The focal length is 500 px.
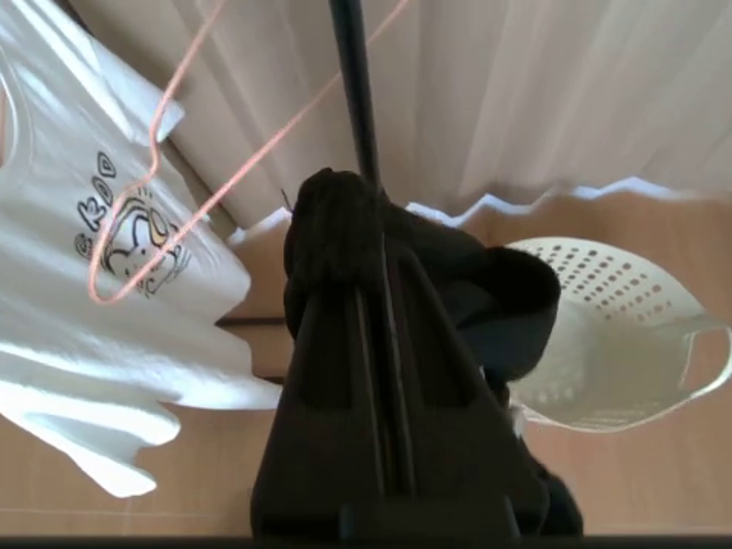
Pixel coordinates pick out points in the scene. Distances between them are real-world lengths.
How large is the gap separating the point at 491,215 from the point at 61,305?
1.196 metres

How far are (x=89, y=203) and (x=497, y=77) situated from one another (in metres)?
0.735

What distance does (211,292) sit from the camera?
86.9 centimetres

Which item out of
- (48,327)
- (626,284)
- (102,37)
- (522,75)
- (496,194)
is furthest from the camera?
(496,194)

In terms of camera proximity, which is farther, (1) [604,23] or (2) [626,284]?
(2) [626,284]

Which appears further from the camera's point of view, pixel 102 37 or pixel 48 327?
pixel 102 37

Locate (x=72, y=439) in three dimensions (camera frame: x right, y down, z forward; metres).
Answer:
(-0.279, 0.158, 0.448)

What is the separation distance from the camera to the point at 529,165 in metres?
1.239

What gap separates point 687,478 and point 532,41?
102.0 cm

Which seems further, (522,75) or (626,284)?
(626,284)

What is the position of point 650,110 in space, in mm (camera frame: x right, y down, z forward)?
(580, -335, 1044)

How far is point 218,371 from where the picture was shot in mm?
755

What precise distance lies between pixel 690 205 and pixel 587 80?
0.688 m

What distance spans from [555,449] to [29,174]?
1204 millimetres

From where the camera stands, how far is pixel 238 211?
52.52 inches

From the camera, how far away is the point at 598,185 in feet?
4.420

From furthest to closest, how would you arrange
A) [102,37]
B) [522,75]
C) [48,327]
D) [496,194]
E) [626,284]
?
[496,194] > [626,284] > [522,75] > [102,37] > [48,327]

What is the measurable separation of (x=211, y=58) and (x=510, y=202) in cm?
91.7

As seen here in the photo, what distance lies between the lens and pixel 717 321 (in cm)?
90.8

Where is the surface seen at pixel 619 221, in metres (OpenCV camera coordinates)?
(0.701, -0.145, 1.411)

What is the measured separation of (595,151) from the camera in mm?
1190

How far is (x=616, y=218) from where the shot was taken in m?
1.416

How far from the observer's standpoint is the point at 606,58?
0.899m
